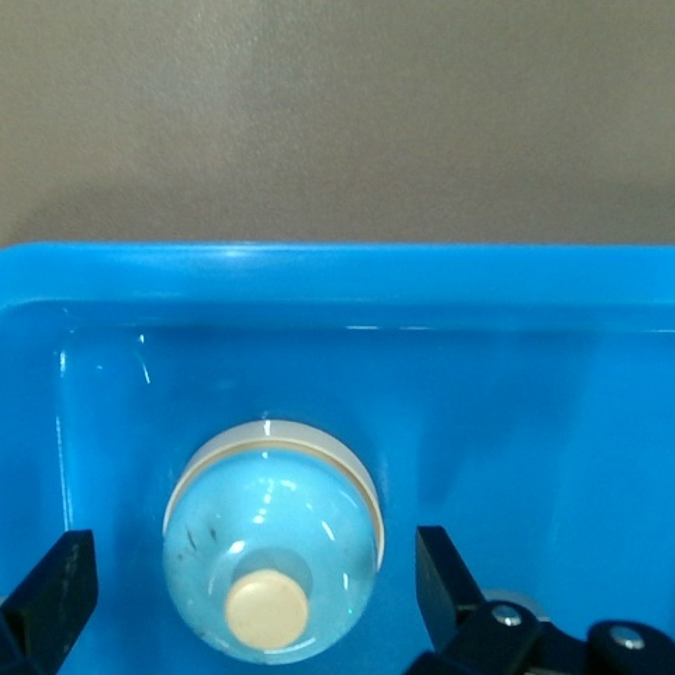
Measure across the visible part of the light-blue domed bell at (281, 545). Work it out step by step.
Real span: about 5.9 cm
Edges: (167, 502), (374, 580)
Span in pixels = sqrt((374 - 167)^2 + (580 - 502)^2) = 221 px
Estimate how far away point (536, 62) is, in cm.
14.8
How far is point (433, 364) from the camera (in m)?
0.160
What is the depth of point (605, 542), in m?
0.169
